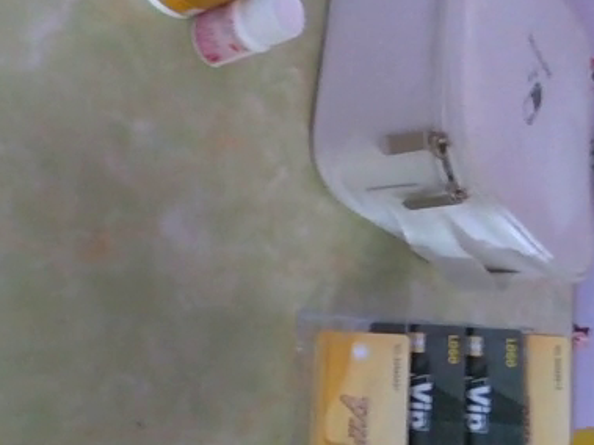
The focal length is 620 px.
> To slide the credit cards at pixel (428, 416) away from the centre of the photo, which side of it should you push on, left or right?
left
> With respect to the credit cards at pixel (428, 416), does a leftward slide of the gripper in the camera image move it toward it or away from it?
away from it
